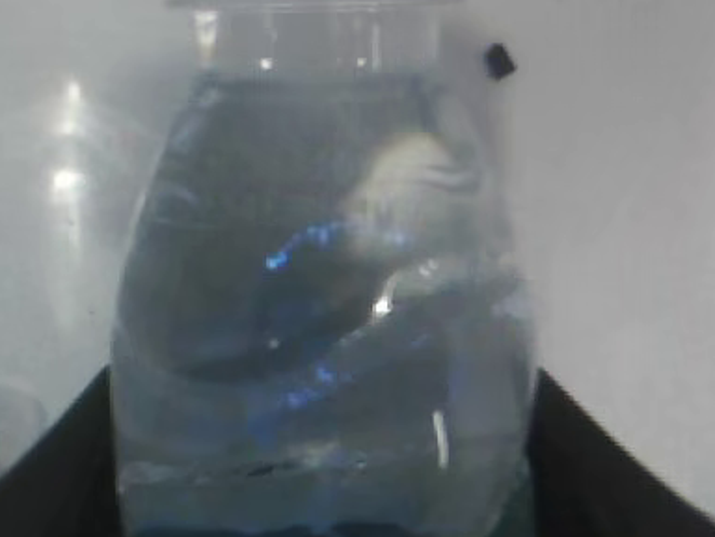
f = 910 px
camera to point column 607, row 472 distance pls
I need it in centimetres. Roughly 9.4cm.
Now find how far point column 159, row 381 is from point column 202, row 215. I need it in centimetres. It's about 3.2cm.
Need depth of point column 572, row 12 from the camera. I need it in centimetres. 13.8cm from the camera.
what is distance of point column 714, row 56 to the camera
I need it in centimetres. Estimated at 14.4cm.
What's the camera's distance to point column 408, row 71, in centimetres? Around 13.6cm.
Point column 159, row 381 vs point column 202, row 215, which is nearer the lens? Point column 159, row 381 is the nearer one.
